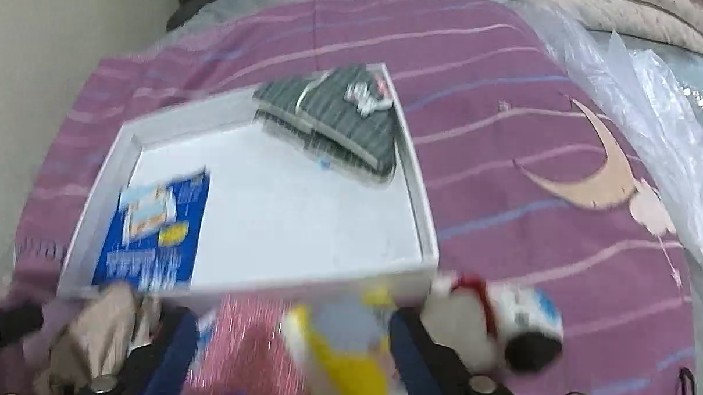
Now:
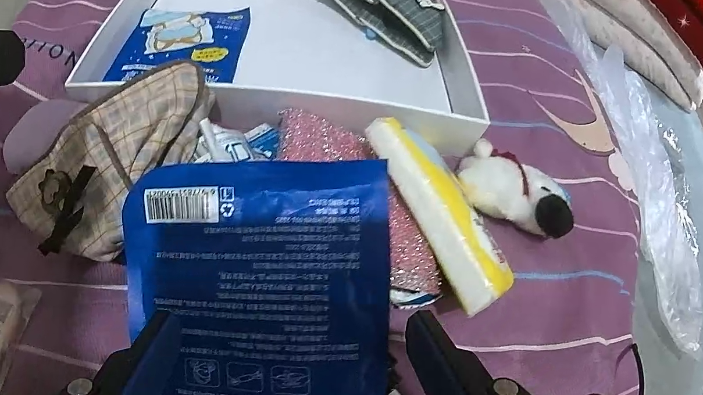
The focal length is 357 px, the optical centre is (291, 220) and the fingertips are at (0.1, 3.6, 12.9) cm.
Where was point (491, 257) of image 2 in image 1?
out of view
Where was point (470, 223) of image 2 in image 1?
out of view
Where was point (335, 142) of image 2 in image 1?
[247, 336]
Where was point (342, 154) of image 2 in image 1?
[254, 348]
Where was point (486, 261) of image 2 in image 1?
out of view
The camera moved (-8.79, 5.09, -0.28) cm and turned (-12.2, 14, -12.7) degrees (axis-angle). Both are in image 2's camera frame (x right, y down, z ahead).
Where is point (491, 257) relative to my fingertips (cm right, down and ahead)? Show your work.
Match in image 1: out of view, so can't triangulate
Depth ≈ 13.3 cm
Right of the camera ≈ 8.4 cm
Down from the camera ≈ 1.5 cm
From the fingertips = (right, down, depth) - fingertips = (8.4, 1.5, 13.3) - (0.1, 3.6, 12.9) = (8.3, -2.1, 0.4) cm
If I closed now, would that point be between the fingertips? no
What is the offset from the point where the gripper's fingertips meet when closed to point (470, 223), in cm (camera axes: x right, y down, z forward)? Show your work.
Match in image 1: out of view, so can't triangulate
Depth ≈ 13.8 cm
Right of the camera ≈ 7.6 cm
Down from the camera ≈ 0.1 cm
From the fingertips = (right, down, depth) - fingertips = (7.6, 0.1, 13.8) - (0.1, 3.6, 12.9) = (7.5, -3.5, 0.9) cm
If I closed now, would that point be between the fingertips? no
